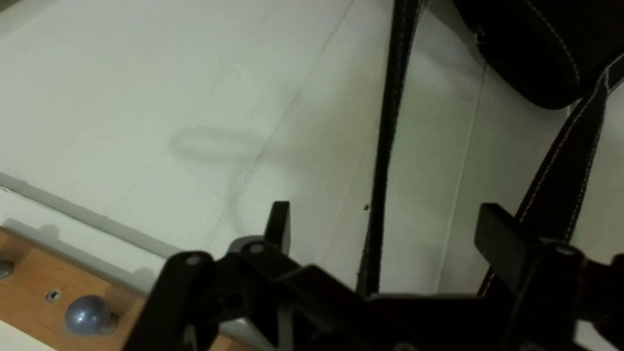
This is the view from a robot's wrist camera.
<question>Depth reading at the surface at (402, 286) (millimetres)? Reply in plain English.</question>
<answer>That's 256 millimetres.</answer>
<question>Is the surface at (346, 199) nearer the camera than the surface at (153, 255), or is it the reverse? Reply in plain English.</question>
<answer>Should be the surface at (153, 255).</answer>
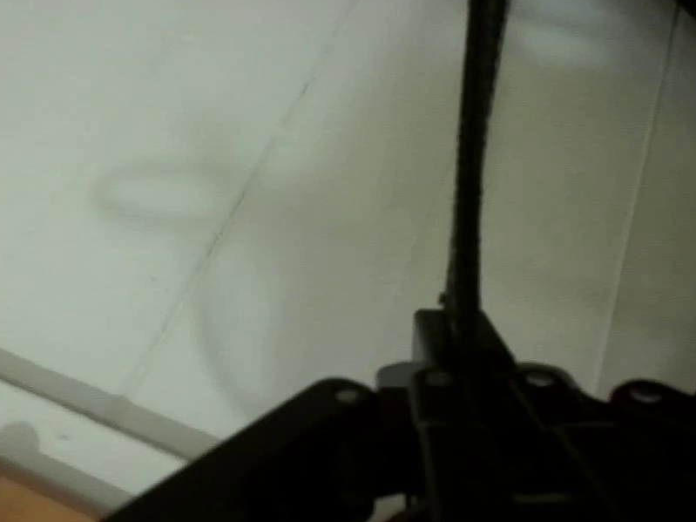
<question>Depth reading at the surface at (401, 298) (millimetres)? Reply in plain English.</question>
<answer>That's 259 millimetres.</answer>
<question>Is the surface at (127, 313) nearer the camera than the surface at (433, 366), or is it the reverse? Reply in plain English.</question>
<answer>Should be the surface at (433, 366).</answer>
